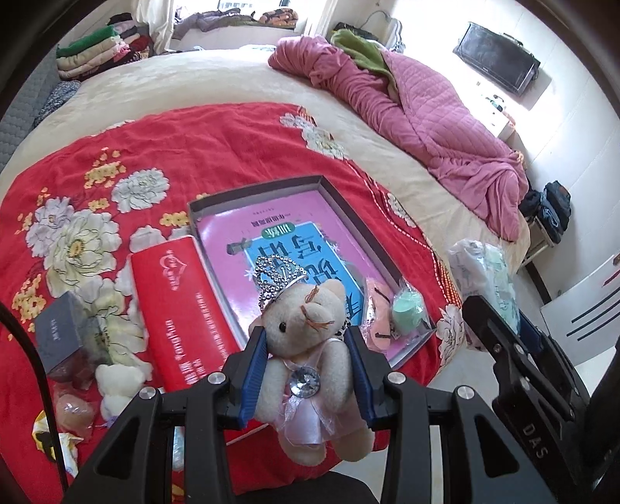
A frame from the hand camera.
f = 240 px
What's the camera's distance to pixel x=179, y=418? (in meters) About 0.06m.
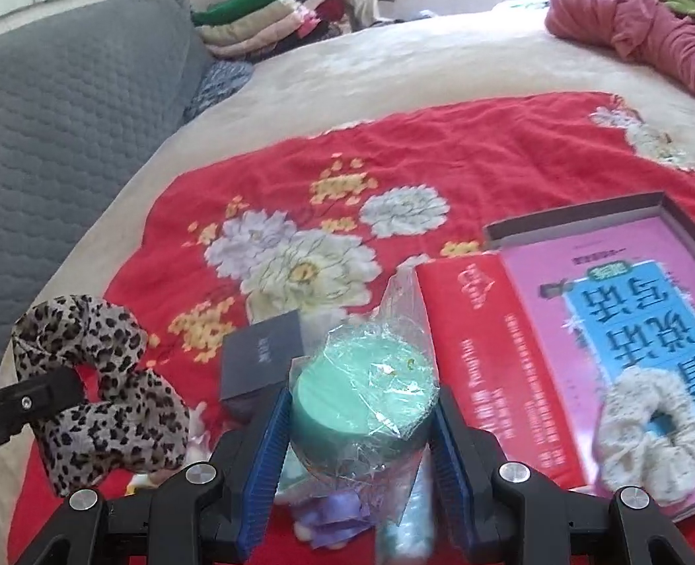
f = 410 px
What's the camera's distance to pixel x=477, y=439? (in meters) About 0.09m.
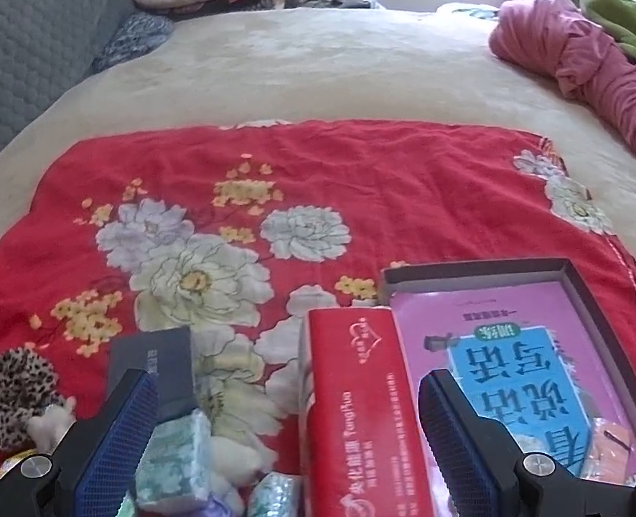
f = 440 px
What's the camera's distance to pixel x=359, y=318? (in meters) About 0.32m.
